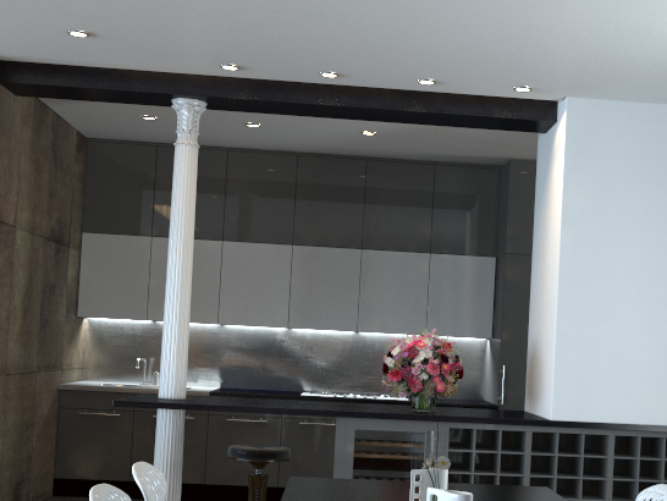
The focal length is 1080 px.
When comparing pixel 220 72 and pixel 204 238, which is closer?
pixel 220 72

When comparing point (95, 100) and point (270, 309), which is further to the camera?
point (270, 309)

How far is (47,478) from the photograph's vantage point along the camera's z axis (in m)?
8.74

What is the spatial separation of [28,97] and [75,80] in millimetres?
837

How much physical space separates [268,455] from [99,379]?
12.1 ft

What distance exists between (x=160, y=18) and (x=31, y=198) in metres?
2.62

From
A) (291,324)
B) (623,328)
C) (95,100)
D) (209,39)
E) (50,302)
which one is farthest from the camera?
(291,324)

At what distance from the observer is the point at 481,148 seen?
28.9 feet

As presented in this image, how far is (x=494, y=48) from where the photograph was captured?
5914 mm

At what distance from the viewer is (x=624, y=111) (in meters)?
6.86

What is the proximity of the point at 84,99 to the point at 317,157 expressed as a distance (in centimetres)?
254

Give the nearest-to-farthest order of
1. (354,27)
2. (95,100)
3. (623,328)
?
(354,27), (623,328), (95,100)

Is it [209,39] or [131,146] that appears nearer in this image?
[209,39]

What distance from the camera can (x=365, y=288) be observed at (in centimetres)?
944

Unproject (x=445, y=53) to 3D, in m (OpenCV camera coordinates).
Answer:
(0.63, -1.10, 6.09)

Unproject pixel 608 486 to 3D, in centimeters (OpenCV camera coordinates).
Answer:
(175, 150, 669)

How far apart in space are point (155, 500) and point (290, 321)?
519 centimetres

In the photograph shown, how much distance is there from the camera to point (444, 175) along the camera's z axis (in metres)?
9.53

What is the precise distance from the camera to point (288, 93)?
23.5 feet

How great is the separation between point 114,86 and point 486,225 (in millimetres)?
3678

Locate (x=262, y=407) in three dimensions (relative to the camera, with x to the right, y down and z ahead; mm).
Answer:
(-438, 968, 6701)

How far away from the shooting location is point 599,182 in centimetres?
682

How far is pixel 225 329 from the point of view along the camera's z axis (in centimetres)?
979
